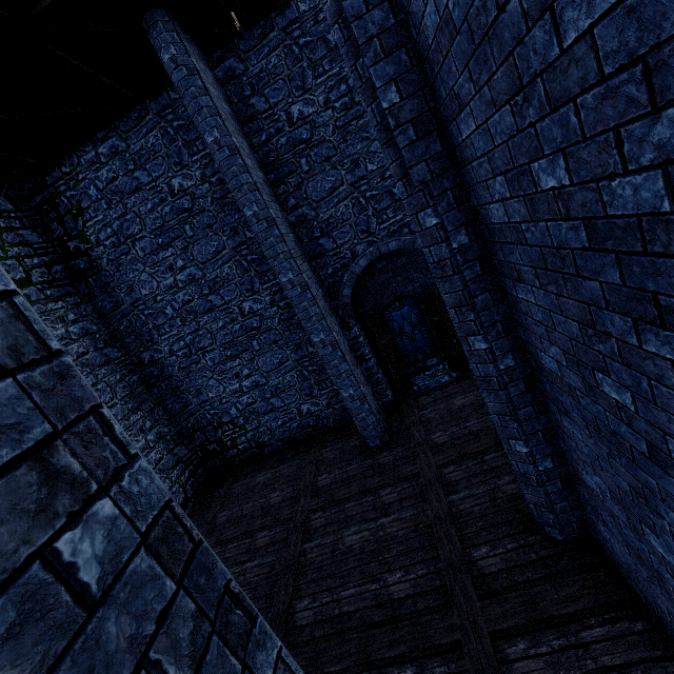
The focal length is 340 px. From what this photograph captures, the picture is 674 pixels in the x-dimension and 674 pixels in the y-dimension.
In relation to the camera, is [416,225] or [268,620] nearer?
[416,225]

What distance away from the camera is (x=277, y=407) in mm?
10258

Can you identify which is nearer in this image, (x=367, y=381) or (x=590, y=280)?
(x=590, y=280)

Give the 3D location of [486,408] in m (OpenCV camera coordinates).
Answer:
(3.49, 1.66, 7.88)

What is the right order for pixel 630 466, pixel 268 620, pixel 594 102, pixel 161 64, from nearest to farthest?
pixel 594 102 < pixel 630 466 < pixel 268 620 < pixel 161 64

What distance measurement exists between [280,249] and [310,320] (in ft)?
5.40

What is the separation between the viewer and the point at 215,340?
9766 millimetres

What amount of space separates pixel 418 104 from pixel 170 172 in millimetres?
7566

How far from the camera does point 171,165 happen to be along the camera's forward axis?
8445mm

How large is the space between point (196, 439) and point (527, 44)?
11.5 m

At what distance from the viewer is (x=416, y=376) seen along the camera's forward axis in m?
11.0

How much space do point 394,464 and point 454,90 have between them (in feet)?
22.6

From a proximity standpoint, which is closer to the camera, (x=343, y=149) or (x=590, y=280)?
(x=590, y=280)

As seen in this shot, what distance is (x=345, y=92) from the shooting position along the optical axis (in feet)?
25.3

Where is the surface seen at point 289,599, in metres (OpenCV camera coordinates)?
(-0.81, 4.43, 5.68)

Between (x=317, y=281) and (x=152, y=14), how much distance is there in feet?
19.0

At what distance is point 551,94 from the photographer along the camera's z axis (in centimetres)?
164

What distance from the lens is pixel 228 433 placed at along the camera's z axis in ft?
35.0

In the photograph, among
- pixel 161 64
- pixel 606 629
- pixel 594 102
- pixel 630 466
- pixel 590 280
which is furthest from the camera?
pixel 161 64

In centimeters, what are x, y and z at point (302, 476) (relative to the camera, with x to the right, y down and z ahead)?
(-90, 365, 881)

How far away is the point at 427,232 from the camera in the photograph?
3584mm

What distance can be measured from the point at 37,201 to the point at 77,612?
461 inches

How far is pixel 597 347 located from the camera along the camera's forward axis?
7.38 feet
